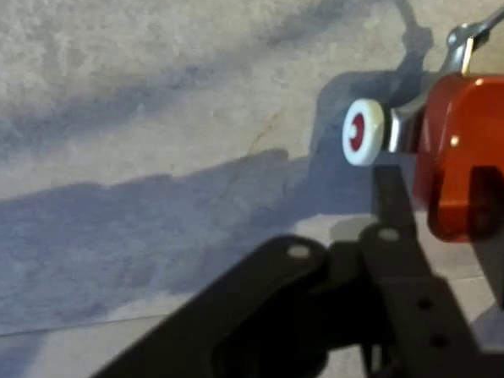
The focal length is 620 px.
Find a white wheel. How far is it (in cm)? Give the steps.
Pixel: (364, 121)
Opposite edges: (363, 99), (363, 166)
Size in pixels = 166 - 99 = 67 px
Physical size: about 2.0 cm
Distance = focal length * physical size / size in pixels = 620 * 2.0 / 67 = 18.5 cm
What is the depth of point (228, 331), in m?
0.098
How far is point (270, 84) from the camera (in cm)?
18.9
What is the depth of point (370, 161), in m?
0.189
